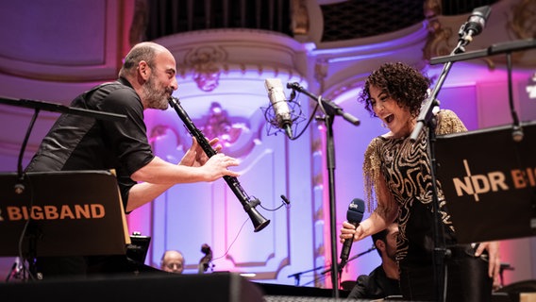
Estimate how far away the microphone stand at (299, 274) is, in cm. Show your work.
Edges: (288, 277), (325, 265)
True span across the view ≈ 34.6 cm
Span in pixels = sqrt((325 - 288)^2 + (277 - 265)^2) = 39 px
Focal length ≈ 730 px
Distance = focal length * true span / span in pixels = 730 * 34.6 / 39 = 647.6 cm
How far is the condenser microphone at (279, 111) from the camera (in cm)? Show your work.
Edges: (272, 78), (290, 138)
True span across the view ≈ 25.7 cm
Span in pixels = sqrt((290 - 272)^2 + (138 - 78)^2) = 63 px
Distance = focal length * true span / span in pixels = 730 * 25.7 / 63 = 297.8 cm
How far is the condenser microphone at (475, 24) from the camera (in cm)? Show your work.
Edges: (485, 5), (463, 38)
True span across the view ≈ 16.4 cm
Span in pixels = sqrt((485 - 463)^2 + (38 - 5)^2) = 40 px
Distance = focal length * true span / span in pixels = 730 * 16.4 / 40 = 299.3 cm
